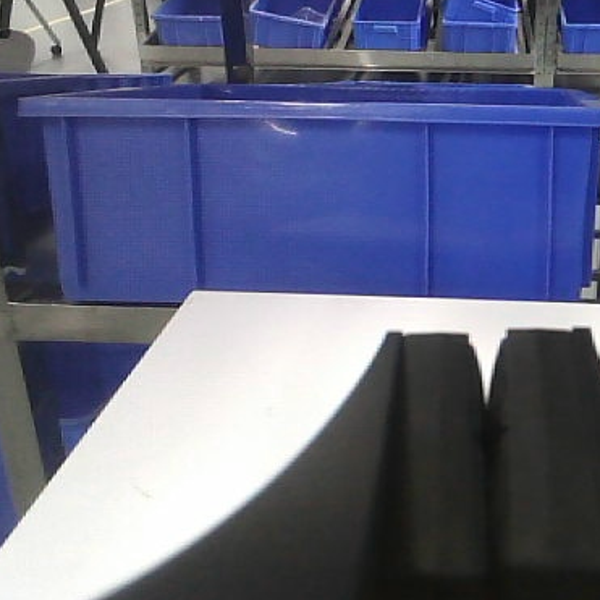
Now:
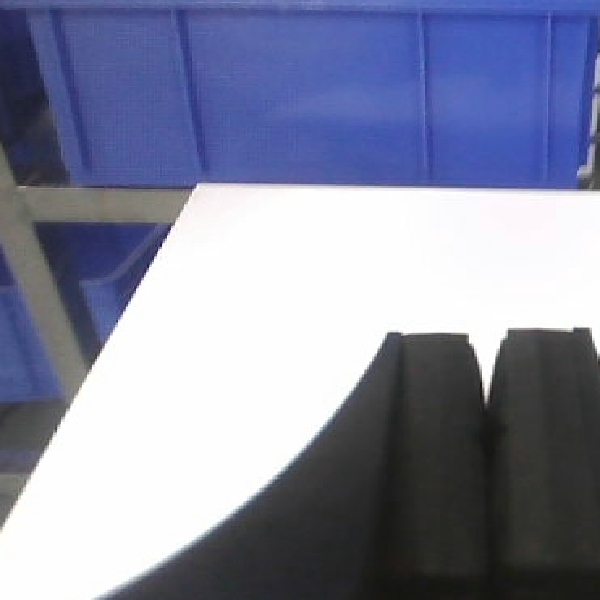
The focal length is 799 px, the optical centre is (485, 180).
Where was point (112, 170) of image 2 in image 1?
[107, 283]
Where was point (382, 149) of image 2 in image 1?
[383, 263]
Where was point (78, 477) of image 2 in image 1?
[36, 575]
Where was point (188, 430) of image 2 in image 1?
[160, 530]
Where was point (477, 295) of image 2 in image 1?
hidden
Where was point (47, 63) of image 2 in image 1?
[56, 173]
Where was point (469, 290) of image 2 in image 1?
hidden
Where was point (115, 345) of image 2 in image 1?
[91, 441]
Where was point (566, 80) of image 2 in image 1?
[569, 195]
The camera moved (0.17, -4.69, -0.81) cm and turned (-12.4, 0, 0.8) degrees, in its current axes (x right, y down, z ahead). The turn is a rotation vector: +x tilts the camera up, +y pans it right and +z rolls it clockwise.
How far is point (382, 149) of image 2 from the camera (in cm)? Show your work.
In image 1: (383, 263)
Lens distortion: small
With the camera's turn undone = (383, 263) rotated by (12.4, 0, -0.8) degrees = (383, 91)
Shift in y = 91 - 149 = -58 px
Pixels from centre = 91 - 180 = -89 px
Depth = (focal length × move down - pixels from centre × move ahead) / shift = (799 × (-4.69) - (-89) × (-0.81)) / (-58) = (-3747.31 - 72.09) / (-58) = -3819.4 / (-58) = 65.9 cm
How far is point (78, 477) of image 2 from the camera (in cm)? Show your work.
In image 1: (36, 575)
Lens distortion: small
With the camera's turn undone = (36, 575) rotated by (12.4, 0, -0.8) degrees = (75, 383)
Shift in y = 383 - 477 = -94 px
Pixels from centre = 383 - 180 = 203 px
Depth = (focal length × move down - pixels from centre × move ahead) / shift = (799 × (-4.69) - 203 × (-0.81)) / (-94) = (-3747.31 - (-164.43)) / (-94) = -3582.88 / (-94) = 38.1 cm
